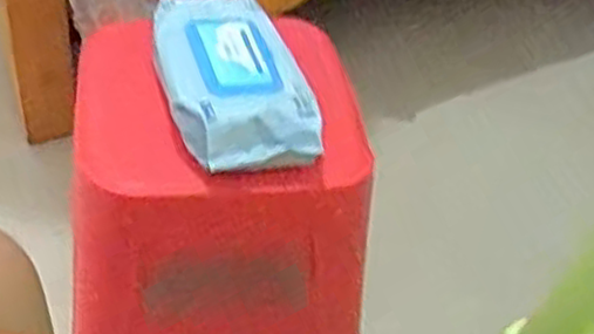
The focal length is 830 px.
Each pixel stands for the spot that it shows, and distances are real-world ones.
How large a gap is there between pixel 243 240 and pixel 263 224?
0.023 metres

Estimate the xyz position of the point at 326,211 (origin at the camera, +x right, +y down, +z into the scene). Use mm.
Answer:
(24, 37, 692)

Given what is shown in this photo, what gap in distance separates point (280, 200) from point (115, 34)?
0.237m

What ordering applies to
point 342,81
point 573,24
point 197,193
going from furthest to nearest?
1. point 573,24
2. point 342,81
3. point 197,193

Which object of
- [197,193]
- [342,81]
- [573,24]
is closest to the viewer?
[197,193]

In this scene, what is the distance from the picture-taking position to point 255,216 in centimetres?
68.0

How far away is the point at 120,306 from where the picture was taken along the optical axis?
70.5 centimetres

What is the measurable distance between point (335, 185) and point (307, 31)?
0.207 metres

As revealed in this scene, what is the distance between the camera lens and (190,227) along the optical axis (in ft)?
2.210

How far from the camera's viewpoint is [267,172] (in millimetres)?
670

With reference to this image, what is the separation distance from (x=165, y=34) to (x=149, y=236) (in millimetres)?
177

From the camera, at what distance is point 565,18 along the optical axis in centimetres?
140.3

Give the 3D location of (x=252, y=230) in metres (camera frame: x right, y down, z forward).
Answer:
(-0.037, 0.053, 0.688)

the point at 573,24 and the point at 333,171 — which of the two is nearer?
the point at 333,171

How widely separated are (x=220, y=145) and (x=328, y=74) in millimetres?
171

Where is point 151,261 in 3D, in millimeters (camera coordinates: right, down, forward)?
(-122, 79, 684)

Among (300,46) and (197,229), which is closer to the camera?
(197,229)

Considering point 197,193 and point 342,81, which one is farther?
point 342,81

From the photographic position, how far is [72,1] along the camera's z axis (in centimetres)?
94.3

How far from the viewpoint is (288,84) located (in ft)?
2.201

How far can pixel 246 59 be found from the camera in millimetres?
687

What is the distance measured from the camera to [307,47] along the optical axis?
78.7 cm

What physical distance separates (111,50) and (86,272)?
0.206 meters
